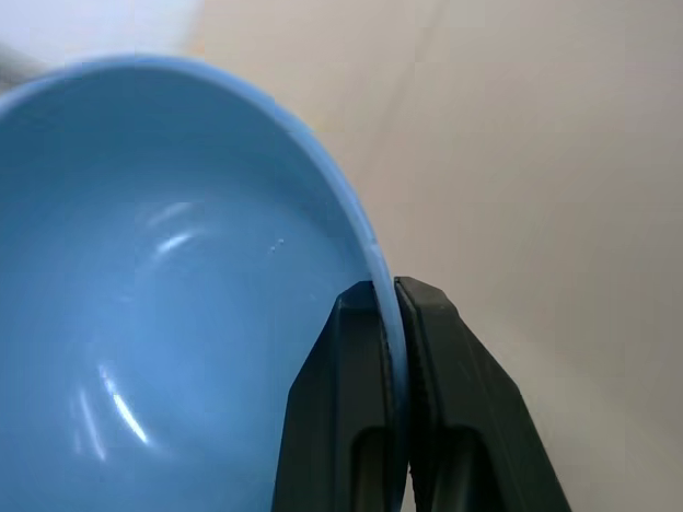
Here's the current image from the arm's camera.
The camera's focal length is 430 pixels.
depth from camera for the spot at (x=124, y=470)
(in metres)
approx. 0.130 m
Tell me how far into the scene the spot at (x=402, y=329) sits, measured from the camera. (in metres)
approx. 0.074 m
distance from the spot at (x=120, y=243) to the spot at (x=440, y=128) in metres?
approx. 0.180 m
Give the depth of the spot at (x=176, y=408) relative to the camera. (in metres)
approx. 0.132 m
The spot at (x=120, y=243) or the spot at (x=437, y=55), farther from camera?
the spot at (x=437, y=55)
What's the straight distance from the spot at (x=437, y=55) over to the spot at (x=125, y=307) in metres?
approx. 0.229 m
